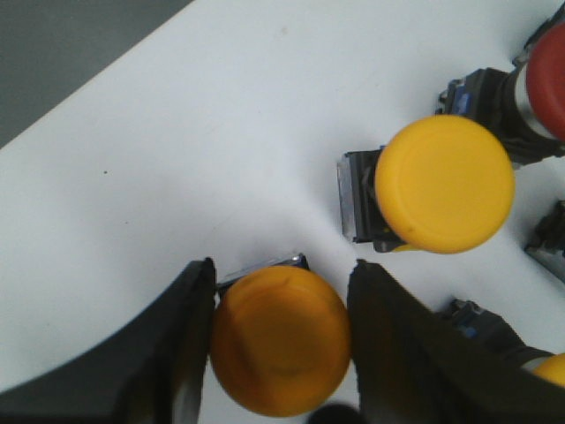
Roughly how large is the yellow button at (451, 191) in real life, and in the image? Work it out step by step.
Real span ≈ 3.7 cm
Edges: (395, 135), (493, 233)
Apparent span = √((493 − 395)² + (233 − 135)²) = 139 px
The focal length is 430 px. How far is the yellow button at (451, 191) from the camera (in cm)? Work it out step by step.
Depth = focal length × real span / apparent span = 430 × 3.7 / 139 = 11.4 cm
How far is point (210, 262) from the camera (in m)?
0.128
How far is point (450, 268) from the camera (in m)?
0.194
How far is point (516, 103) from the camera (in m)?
0.135
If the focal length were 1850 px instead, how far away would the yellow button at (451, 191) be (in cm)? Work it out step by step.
Depth = focal length × real span / apparent span = 1850 × 3.7 / 139 = 49.2 cm
